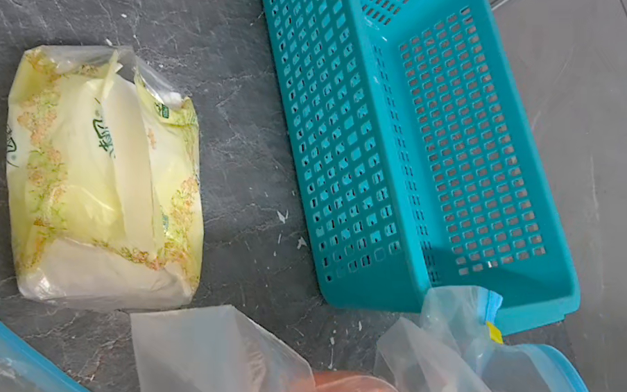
Locate a yellow tissue pack and estimate the distance from the camera (millimetres). <105, 175>, 207 mm
Using depth, how far is pixel <21, 386> from pixel <309, 179>? Approx. 230 mm.
Estimate how far from the lens pixel <420, 21> is. Approx. 561 mm.
Can you see a teal basket? Yes.
